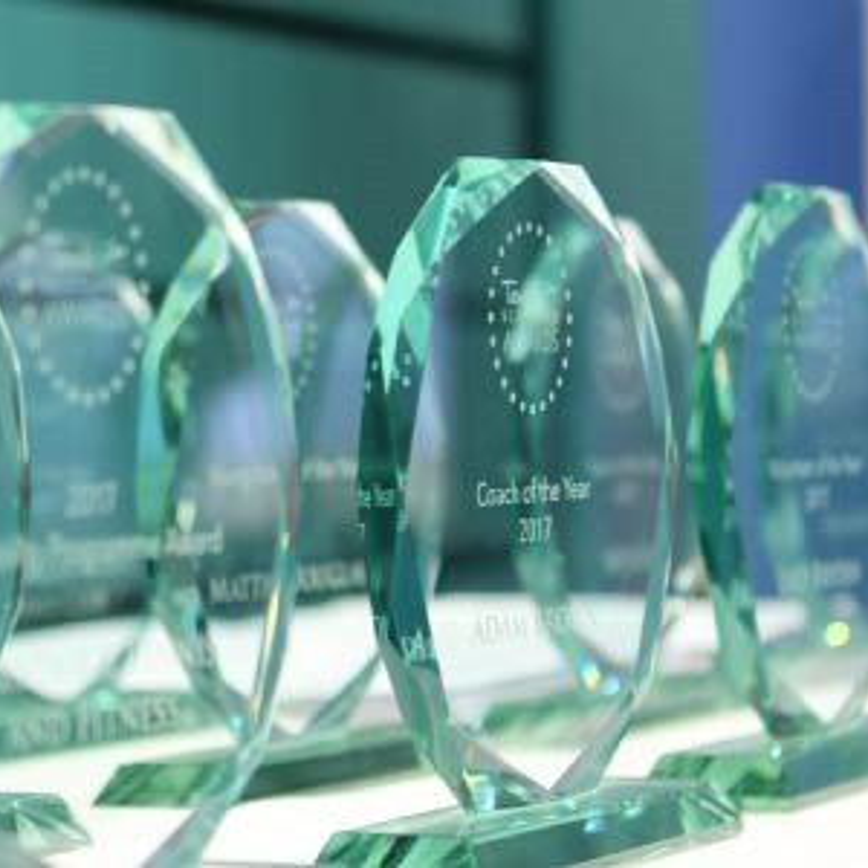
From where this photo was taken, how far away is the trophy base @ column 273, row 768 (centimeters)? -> Around 132.7 centimeters.
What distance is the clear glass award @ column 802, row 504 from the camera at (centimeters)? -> About 136.5 centimeters.
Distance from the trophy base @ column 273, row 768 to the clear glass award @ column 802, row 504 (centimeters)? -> 18.8 centimeters or so.
